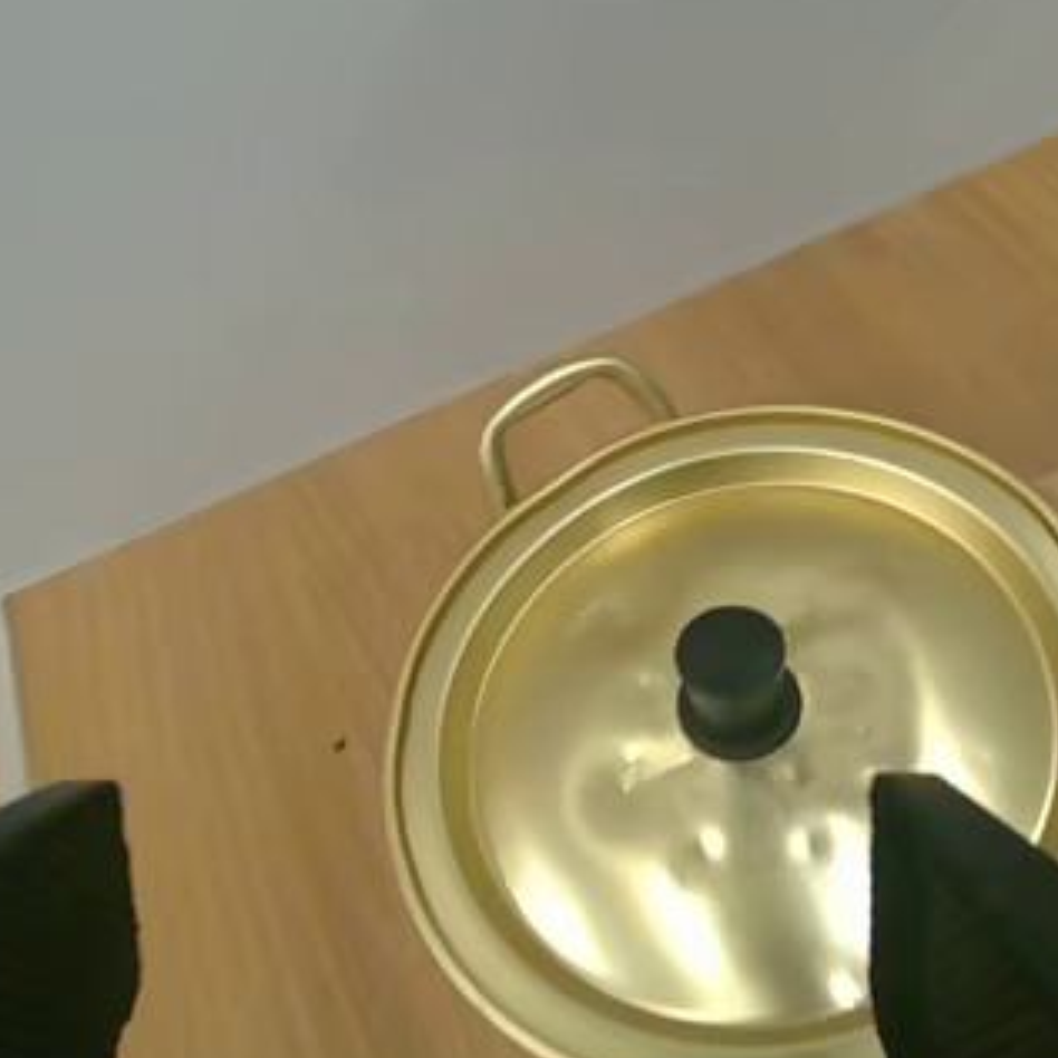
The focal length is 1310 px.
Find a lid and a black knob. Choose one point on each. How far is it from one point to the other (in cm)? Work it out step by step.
Lid: pixel (882, 681), depth ≈ 28.8 cm
Black knob: pixel (738, 681), depth ≈ 26.7 cm
Gap across the image ≈ 3.3 cm
Depth gap = 28.8 − 26.7 = 2.1 cm
Total distance = √(gap across the image² + depth gap²) = √(3.3² + 2.1²) = 3.9 cm
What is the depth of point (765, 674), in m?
0.267
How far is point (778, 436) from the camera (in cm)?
33.0
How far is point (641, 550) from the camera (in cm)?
32.3
